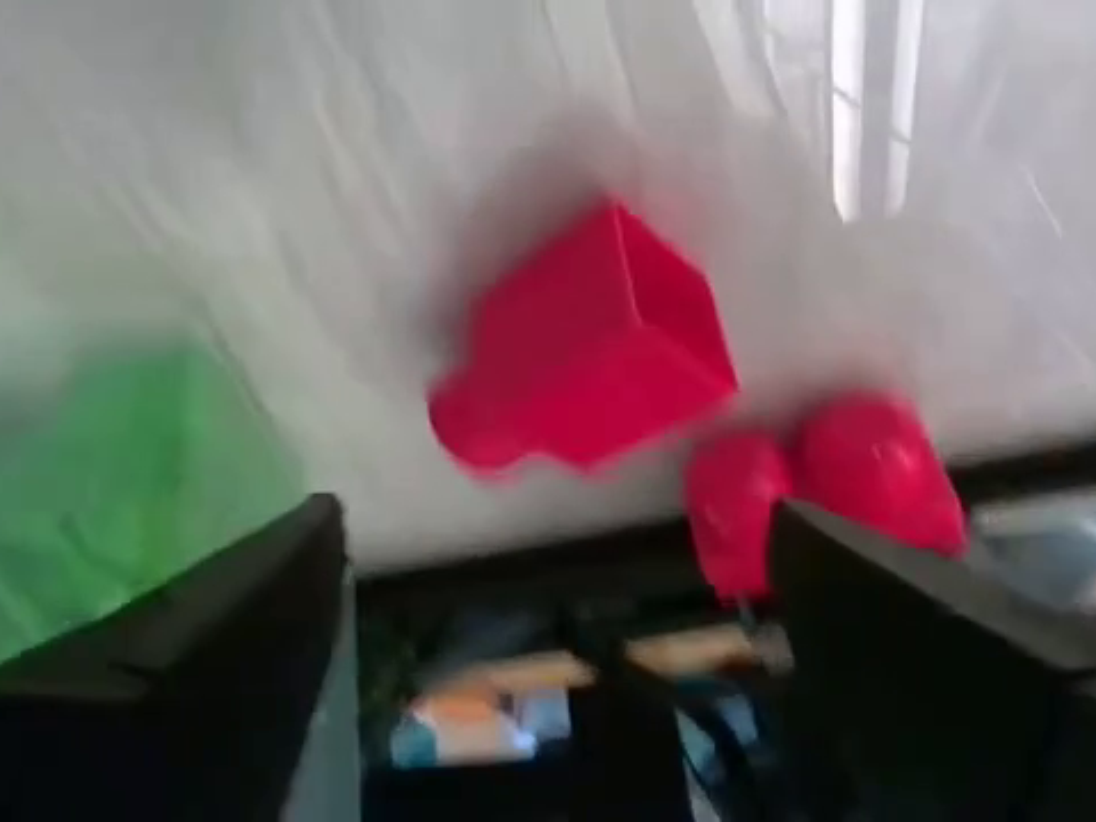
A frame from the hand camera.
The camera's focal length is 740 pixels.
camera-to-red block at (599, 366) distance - 5.1 inches
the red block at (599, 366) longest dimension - 2.5 inches
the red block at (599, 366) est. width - 1.8 inches
